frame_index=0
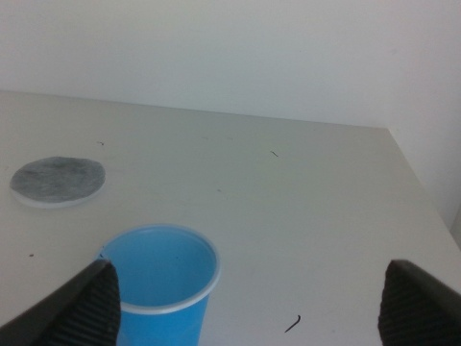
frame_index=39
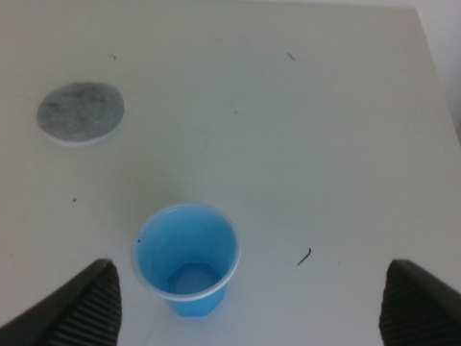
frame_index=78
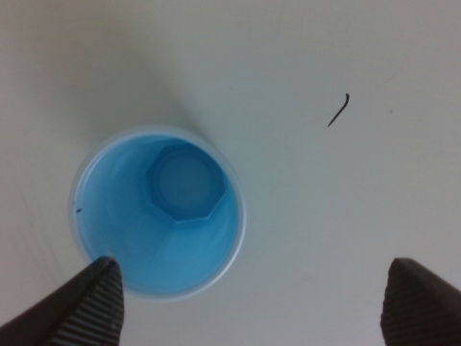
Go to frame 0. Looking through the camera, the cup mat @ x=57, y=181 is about 0.435 m away.
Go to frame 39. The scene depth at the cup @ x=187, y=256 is 0.344 m.
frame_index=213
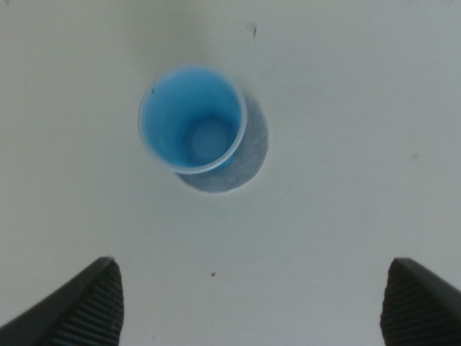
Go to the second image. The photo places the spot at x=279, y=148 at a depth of 0.430 m.
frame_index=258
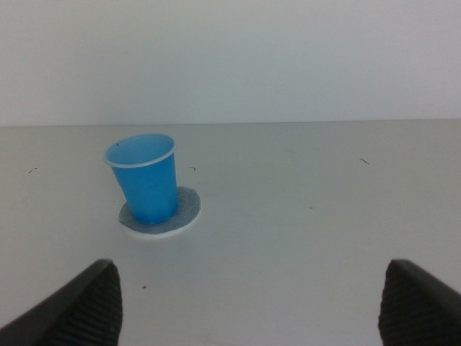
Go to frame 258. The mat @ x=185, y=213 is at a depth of 0.455 m.
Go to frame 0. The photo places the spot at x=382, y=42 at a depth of 0.585 m.
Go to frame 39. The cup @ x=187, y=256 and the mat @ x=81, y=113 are 0.207 m apart.
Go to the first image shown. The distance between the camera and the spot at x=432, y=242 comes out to 0.402 m.
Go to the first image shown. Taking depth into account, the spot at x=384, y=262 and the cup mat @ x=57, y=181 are 0.318 m apart.
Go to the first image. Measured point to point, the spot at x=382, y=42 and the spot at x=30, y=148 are 0.466 m apart.
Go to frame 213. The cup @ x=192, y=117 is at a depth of 0.362 m.
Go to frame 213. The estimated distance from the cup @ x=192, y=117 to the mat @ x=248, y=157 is 0.057 m.
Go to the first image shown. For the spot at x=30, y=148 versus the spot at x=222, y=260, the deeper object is the spot at x=30, y=148.
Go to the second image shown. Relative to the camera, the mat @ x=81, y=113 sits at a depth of 0.452 m.
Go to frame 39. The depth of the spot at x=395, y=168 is 0.416 m.
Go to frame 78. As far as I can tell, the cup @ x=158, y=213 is 0.241 m from the camera.
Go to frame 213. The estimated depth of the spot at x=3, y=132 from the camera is 0.393 m.
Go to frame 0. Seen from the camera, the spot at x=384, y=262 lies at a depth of 0.371 m.
